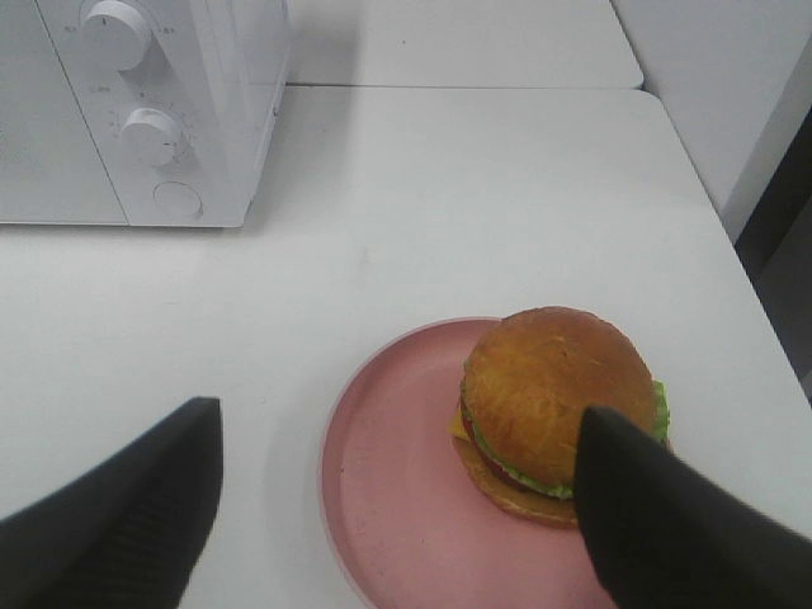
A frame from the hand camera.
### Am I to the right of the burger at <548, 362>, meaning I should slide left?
No.

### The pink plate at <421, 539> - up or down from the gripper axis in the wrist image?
The answer is down.

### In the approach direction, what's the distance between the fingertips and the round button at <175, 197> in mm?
378 mm or so.

